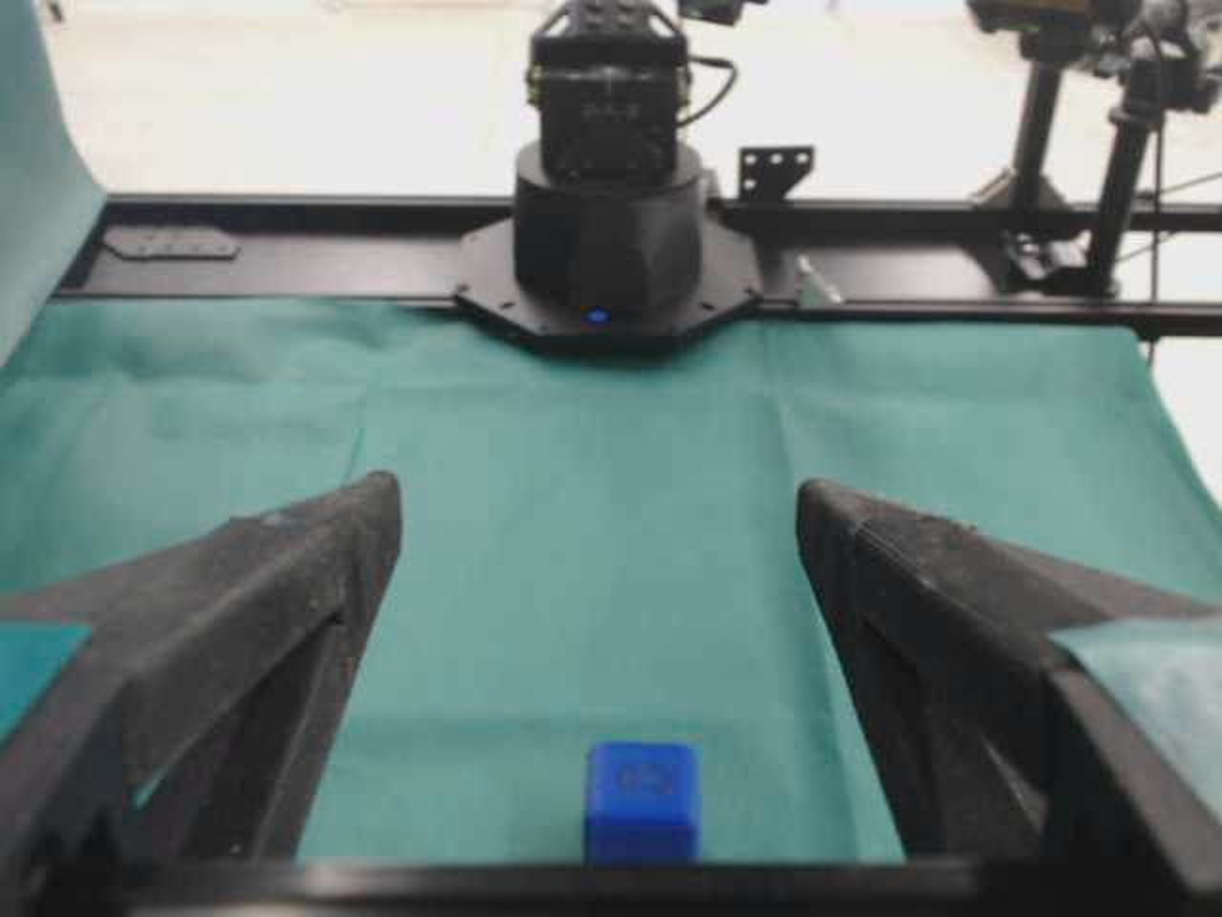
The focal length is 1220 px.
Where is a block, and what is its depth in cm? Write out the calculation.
Position in the image: (644, 799)
Opposite edges: (585, 802), (699, 802)
Apparent size = 699 - 585 = 114 px
Real size ≈ 3.8 cm
Distance from the camera = focal length × real size / apparent size = 1220 × 3.8 / 114 = 40.7 cm
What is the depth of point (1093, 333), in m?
0.759
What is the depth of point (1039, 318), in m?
0.768
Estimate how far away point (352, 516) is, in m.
0.140
